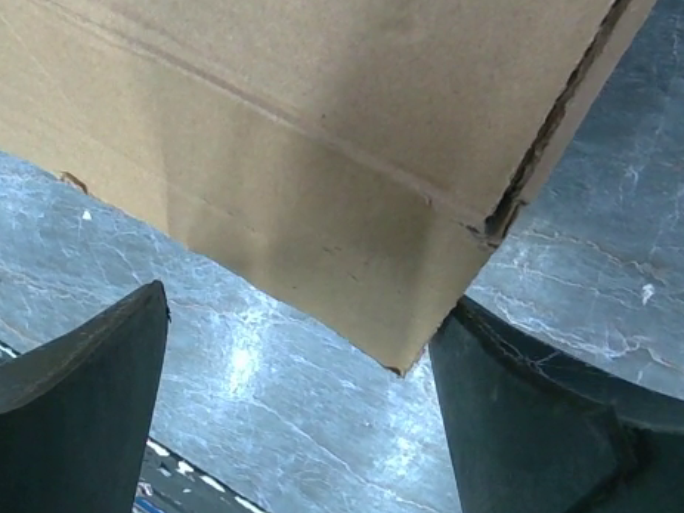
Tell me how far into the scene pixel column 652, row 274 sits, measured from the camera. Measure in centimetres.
16.2cm
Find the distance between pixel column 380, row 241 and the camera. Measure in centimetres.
11.3cm
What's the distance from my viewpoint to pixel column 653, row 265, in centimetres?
16.1cm
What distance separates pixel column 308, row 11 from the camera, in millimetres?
91mm
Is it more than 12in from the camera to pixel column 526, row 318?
no
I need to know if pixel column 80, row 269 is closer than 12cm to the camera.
no
